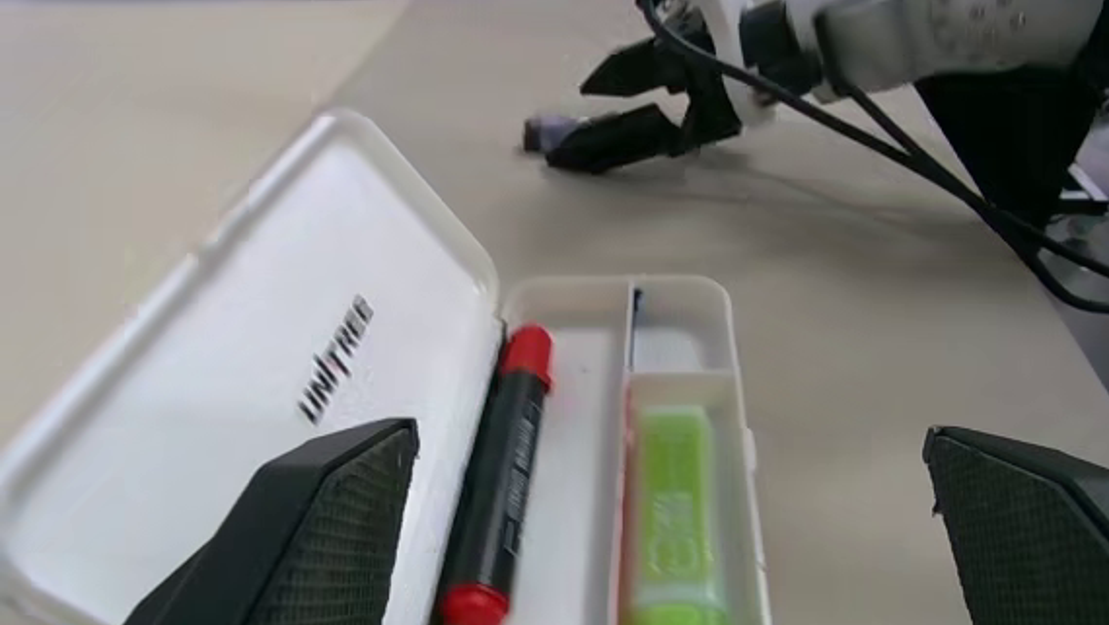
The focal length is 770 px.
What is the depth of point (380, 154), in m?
0.26
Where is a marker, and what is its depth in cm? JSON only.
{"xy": [481, 563], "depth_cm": 19.8}
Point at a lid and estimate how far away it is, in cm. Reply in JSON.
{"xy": [335, 308], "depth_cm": 21.6}
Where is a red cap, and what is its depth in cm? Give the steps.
Location: (473, 610)
Edges: (442, 610), (506, 610)
Span in pixels = 506 - 442 = 64 px
True span ≈ 1.6 cm
Distance = focal length × true span / span in pixels = 770 × 1.6 / 64 = 19.2 cm
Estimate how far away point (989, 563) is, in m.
0.09
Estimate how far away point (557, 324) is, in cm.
30.3
